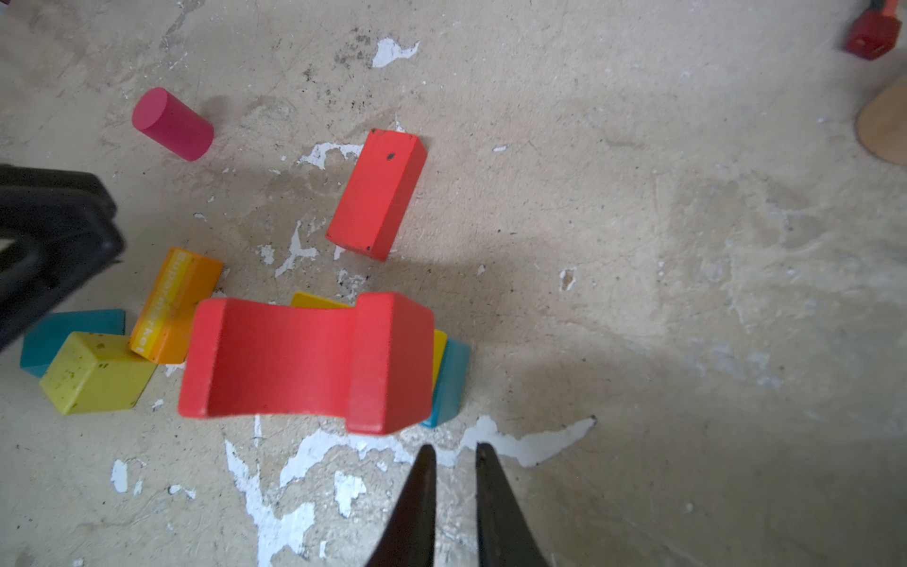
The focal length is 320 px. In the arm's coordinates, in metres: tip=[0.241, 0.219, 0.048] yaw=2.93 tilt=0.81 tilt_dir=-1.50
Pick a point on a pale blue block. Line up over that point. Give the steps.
Pale blue block: pixel (455, 363)
Going straight down, the gripper lands at: (476, 442)
Gap right in the picture ≈ -0.004 m
Gap up in the picture ≈ 0.029 m
Picture right, in the arm's axes = (cos(yaw), sin(yaw)) = (cos(2.93), sin(2.93)) = (-0.978, 0.210)
Picture up, in the arm's axes = (-sin(yaw), cos(yaw)) = (-0.210, -0.978)
Move = gap right × picture right + gap up × picture up = -0.004 × (-0.978, 0.210) + 0.029 × (-0.210, -0.978) = (-0.002, -0.029) m
Goal = tip + move = (0.241, 0.219) + (-0.002, -0.029) = (0.239, 0.190) m
Distance to move = √((-0.002)² + (-0.029)²) = 0.029 m
Lined up before moving (within 0.02 m)? 0.029 ≥ 0.02, so no
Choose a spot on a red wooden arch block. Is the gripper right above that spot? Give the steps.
Red wooden arch block: pixel (275, 359)
Going straight down, the gripper lands at: (476, 442)
Gap right in the picture ≈ -0.043 m
Gap up in the picture ≈ 0.028 m
Picture right, in the arm's axes = (cos(yaw), sin(yaw)) = (cos(2.93), sin(2.93)) = (-0.978, 0.210)
Picture up, in the arm's axes = (-sin(yaw), cos(yaw)) = (-0.210, -0.978)
Move = gap right × picture right + gap up × picture up = -0.043 × (-0.978, 0.210) + 0.028 × (-0.210, -0.978) = (0.036, -0.036) m
Goal = tip + move = (0.241, 0.219) + (0.036, -0.036) = (0.277, 0.183) m
Distance to move = √(0.036² + (-0.036)²) = 0.051 m
Lined up (within 0.02 m)? 0.051 ≥ 0.02, so no
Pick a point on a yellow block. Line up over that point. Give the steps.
Yellow block: pixel (190, 272)
Going straight down, the gripper lands at: (476, 442)
Gap right in the picture ≈ -0.156 m
Gap up in the picture ≈ 0.079 m
Picture right, in the arm's axes = (cos(yaw), sin(yaw)) = (cos(2.93), sin(2.93)) = (-0.978, 0.210)
Picture up, in the arm's axes = (-sin(yaw), cos(yaw)) = (-0.210, -0.978)
Move = gap right × picture right + gap up × picture up = -0.156 × (-0.978, 0.210) + 0.079 × (-0.210, -0.978) = (0.136, -0.110) m
Goal = tip + move = (0.241, 0.219) + (0.136, -0.110) = (0.377, 0.109) m
Distance to move = √(0.136² + (-0.110)²) = 0.175 m
Lined up before moving (within 0.02 m)? 0.175 ≥ 0.02, so no
